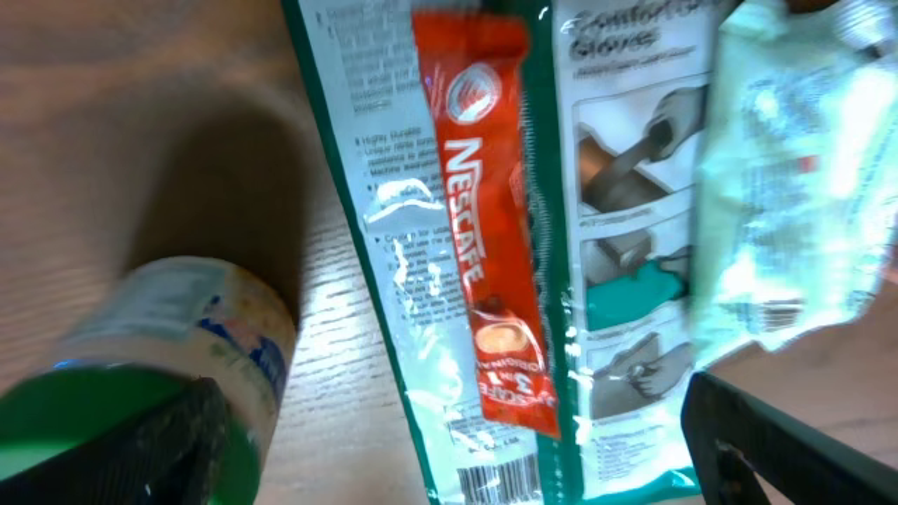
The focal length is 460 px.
* **the green packet @ 612,117 left/right of gripper:** Right.
* **the green packet @ 612,117 depth:** 14 centimetres.
* **Image up/down needed from the gripper axis for the green packet @ 612,117:** Up.
